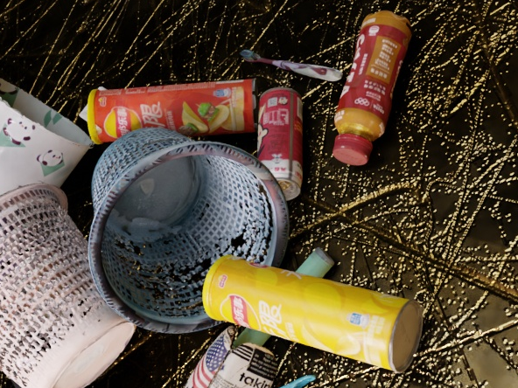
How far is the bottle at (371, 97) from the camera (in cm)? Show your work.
Edges: (392, 12), (348, 164)
Actual size across the view ≈ 17.9 cm
Apparent size = √((392 − 348)² + (164 − 12)²) = 158 px
Focal length ≈ 800 px
Depth = focal length × actual size ÷ apparent size = 800 × 17.9 ÷ 158 = 90.6 cm
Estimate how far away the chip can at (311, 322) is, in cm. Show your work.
Edges: (205, 275), (420, 338)
Actual size across the view ≈ 22.3 cm
Apparent size = √((420 − 205)² + (338 − 275)²) = 224 px
Depth = focal length × actual size ÷ apparent size = 800 × 22.3 ÷ 224 = 79.6 cm
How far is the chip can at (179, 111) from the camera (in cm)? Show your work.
Edges: (81, 115), (255, 103)
Actual size across the view ≈ 22.5 cm
Apparent size = √((255 − 81)² + (115 − 103)²) = 174 px
Depth = focal length × actual size ÷ apparent size = 800 × 22.5 ÷ 174 = 103.4 cm
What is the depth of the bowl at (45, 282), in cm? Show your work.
Edges: (44, 248), (44, 325)
Actual size across the view ≈ 11.2 cm
Apparent size = 325 − 248 = 77 px
Depth = focal length × actual size ÷ apparent size = 800 × 11.2 ÷ 77 = 116.4 cm
